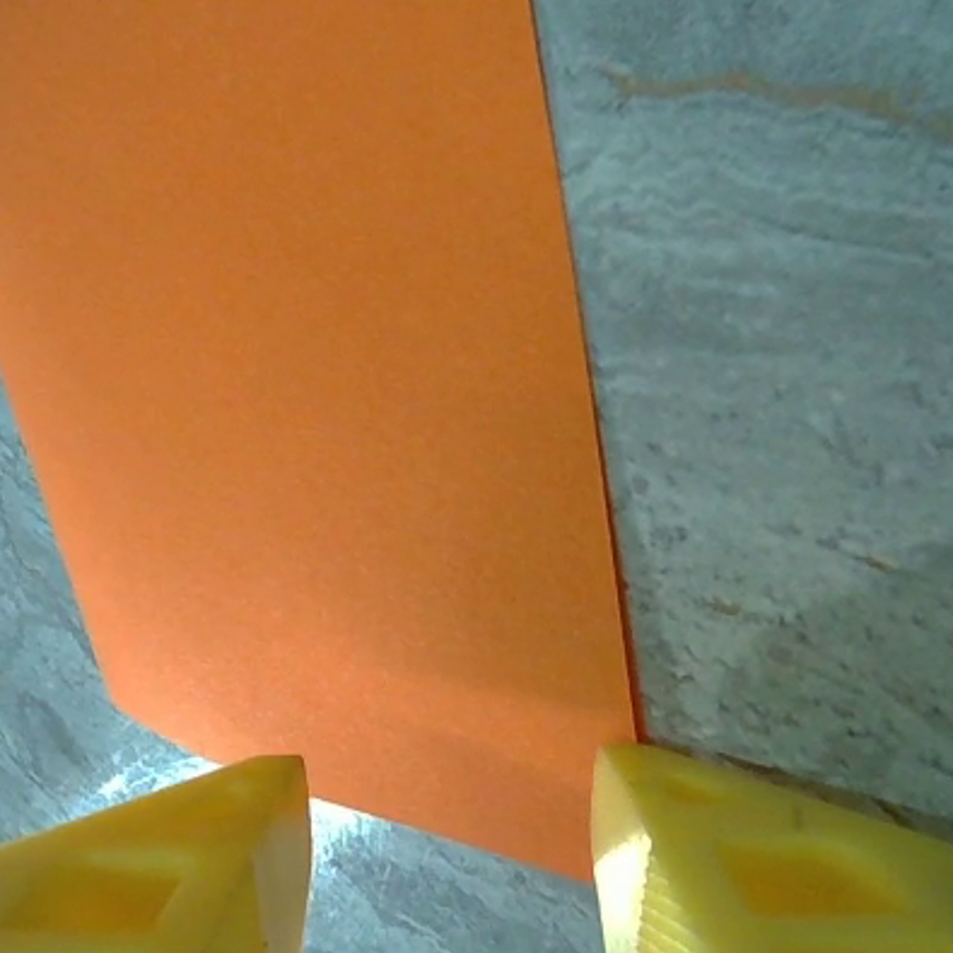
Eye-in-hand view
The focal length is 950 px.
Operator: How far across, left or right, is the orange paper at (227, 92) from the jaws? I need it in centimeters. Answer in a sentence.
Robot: The arm's lateral step to align the jaws with the orange paper is 2.2 cm to the left.
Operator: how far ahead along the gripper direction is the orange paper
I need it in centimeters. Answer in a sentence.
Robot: In the gripper's forward direction, the gap from the tips to the orange paper measures 3.0 cm.
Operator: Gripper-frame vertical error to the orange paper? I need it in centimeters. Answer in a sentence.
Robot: To bring the jaws onto the orange paper vertically in the wrist view, the gripper should travel 6.3 cm up.
